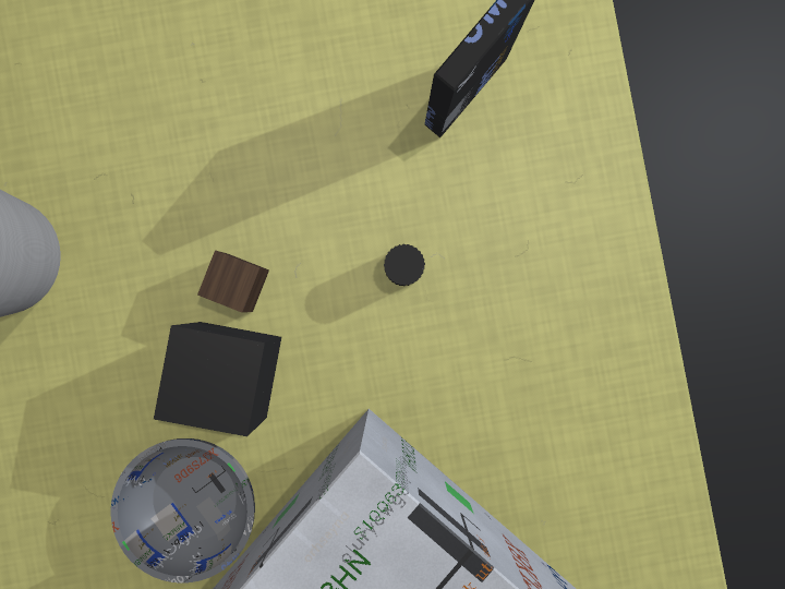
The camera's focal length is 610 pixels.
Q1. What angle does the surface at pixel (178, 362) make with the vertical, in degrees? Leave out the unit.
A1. 90

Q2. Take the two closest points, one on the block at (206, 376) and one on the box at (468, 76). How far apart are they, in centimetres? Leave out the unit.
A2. 13

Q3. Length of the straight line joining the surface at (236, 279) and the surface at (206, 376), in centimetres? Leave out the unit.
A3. 5

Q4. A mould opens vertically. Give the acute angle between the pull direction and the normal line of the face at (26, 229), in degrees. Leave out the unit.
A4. 82

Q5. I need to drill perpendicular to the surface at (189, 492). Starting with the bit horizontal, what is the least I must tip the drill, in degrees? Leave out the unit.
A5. 90

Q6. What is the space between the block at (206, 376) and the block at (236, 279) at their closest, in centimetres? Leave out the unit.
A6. 1

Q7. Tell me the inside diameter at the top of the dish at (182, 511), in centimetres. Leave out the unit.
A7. 6

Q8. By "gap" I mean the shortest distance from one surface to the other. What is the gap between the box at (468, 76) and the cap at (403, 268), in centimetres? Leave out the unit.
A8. 6

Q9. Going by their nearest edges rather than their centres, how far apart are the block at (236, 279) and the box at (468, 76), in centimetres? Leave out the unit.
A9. 11

